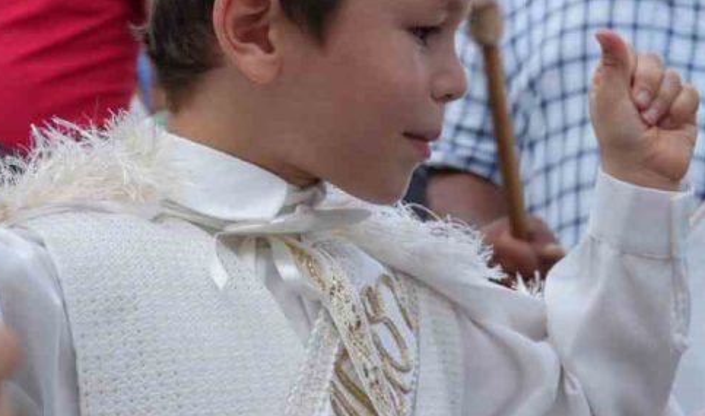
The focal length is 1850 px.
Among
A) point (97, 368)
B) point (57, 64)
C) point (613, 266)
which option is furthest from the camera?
point (57, 64)

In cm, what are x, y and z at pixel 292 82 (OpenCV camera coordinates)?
(-6, -13, 196)

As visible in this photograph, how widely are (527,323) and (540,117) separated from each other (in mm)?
1327

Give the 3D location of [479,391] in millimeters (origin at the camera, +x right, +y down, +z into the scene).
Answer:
(146, 211, 2139)

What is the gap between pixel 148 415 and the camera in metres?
1.73

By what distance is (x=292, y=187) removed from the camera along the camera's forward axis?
198 cm

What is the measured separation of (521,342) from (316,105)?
0.39 meters

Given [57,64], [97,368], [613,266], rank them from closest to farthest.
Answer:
1. [97,368]
2. [613,266]
3. [57,64]

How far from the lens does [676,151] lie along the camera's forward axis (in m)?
2.14

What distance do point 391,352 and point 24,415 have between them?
47 cm

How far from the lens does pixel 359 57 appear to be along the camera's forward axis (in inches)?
76.1

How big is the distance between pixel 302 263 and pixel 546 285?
401 millimetres

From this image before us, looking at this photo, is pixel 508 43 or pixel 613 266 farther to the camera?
pixel 508 43

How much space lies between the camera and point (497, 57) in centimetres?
321

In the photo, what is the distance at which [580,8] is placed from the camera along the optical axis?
3510mm

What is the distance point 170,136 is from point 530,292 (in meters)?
0.64

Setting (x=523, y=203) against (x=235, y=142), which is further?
(x=523, y=203)

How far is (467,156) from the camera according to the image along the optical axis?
3562 millimetres

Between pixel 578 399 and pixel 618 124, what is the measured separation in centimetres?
32

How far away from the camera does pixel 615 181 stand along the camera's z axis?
2.12 metres

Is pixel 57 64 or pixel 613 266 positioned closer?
pixel 613 266

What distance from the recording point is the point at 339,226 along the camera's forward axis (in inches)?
80.3

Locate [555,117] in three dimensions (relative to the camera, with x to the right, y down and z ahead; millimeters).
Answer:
(377, -168, 3448)
